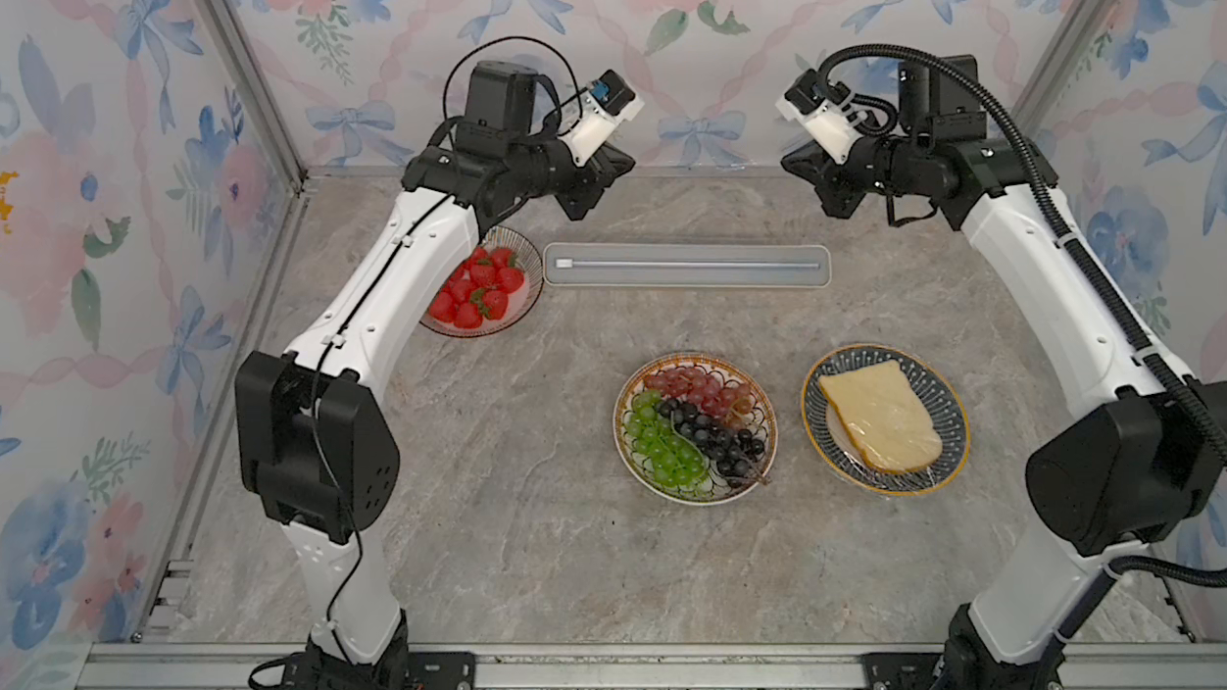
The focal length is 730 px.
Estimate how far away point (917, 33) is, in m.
1.07
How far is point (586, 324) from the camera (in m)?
1.05
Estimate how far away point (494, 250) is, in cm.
108.0
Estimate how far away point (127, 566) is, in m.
0.85
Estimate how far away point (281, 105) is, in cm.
115.6
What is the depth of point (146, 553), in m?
0.89
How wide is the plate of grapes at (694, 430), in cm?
21.0
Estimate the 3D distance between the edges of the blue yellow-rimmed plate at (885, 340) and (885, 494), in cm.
21.8
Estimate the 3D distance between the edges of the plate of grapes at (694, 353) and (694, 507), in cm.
19.7
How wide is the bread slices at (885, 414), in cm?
10.9
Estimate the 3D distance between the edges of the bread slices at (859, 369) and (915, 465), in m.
0.13
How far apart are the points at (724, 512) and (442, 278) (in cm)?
49.9
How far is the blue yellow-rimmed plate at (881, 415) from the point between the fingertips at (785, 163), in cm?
34.7
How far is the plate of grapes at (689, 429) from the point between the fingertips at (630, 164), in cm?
33.4
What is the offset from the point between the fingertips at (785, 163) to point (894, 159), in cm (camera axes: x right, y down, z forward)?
6.6, 1.3, -14.5
